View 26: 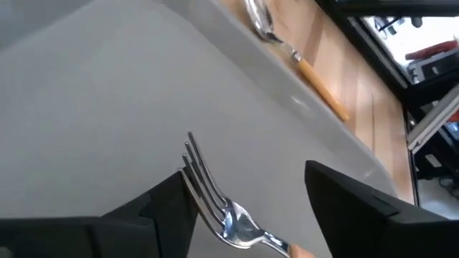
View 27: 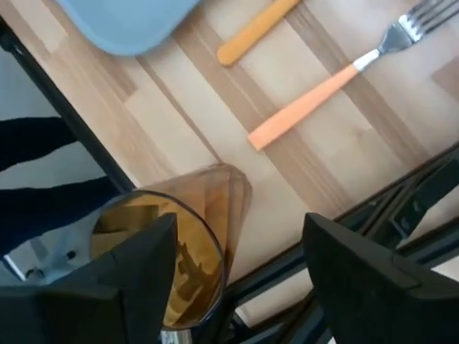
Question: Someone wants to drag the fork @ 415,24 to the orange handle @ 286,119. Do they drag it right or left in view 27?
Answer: Left.

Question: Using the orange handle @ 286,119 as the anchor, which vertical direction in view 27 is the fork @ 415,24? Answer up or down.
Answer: Up.

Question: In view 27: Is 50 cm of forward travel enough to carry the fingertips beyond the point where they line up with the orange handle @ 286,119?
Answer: Yes.

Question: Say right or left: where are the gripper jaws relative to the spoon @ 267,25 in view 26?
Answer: Left.

